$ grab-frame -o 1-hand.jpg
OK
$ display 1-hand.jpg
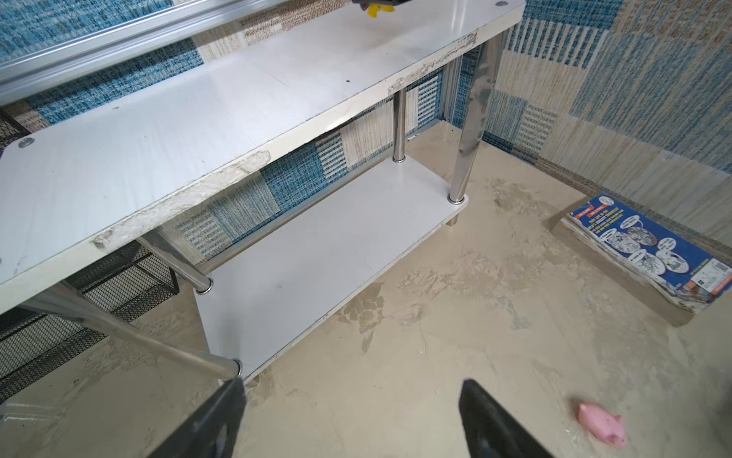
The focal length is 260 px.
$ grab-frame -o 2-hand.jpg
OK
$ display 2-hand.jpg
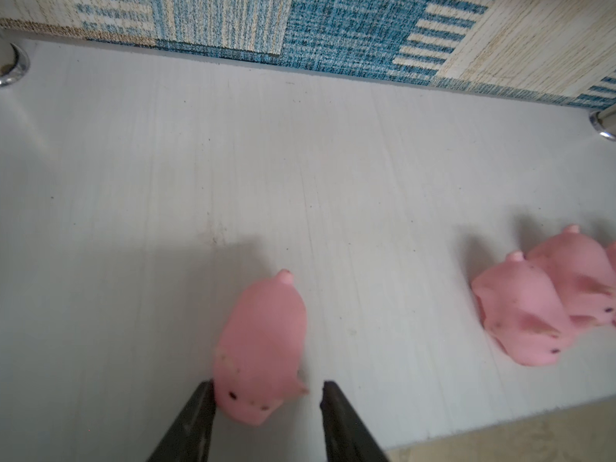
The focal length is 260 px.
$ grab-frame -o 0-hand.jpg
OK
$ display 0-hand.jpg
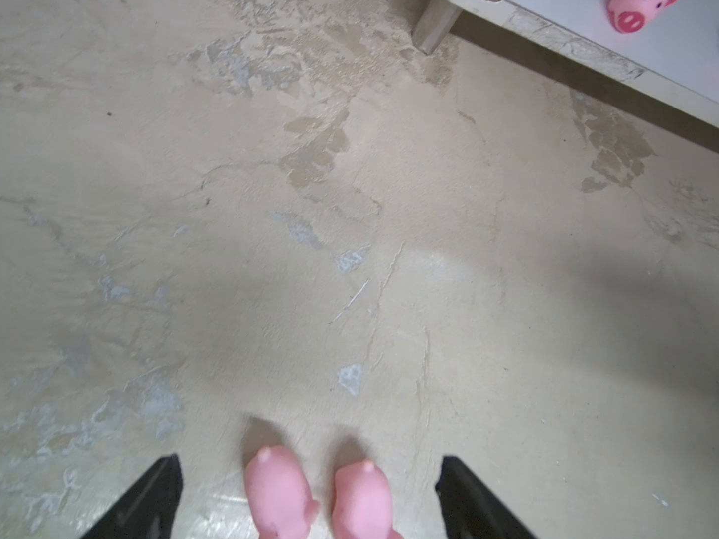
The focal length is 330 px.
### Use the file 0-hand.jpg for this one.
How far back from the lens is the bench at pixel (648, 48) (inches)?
Approx. 11.2in.

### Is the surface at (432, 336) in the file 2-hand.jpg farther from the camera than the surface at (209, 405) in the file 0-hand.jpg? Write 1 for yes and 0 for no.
0

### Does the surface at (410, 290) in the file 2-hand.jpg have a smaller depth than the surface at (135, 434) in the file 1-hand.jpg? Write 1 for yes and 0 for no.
1

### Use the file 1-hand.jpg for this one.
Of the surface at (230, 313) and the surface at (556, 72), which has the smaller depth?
The surface at (230, 313).

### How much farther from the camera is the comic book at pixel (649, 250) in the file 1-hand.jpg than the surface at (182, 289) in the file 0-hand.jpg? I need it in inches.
9.1in.

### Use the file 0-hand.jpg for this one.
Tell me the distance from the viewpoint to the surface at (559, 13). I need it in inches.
Approx. 10.0in.

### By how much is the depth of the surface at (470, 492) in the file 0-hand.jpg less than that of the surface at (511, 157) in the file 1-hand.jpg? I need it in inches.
21.2in.

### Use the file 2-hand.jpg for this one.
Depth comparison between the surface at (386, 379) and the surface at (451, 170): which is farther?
The surface at (451, 170).

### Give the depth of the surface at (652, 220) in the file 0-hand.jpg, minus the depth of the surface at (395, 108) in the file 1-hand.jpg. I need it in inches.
-5.3in.

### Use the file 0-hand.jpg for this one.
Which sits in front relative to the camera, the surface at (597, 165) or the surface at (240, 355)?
The surface at (240, 355).

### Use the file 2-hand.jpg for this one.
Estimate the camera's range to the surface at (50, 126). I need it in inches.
Approx. 4.2in.

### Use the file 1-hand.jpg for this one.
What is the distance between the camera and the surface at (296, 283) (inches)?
Approx. 17.0in.

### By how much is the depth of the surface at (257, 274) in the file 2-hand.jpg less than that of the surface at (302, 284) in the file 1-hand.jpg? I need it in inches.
12.3in.

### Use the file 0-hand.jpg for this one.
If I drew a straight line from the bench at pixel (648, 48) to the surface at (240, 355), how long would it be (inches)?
Approx. 14.4in.

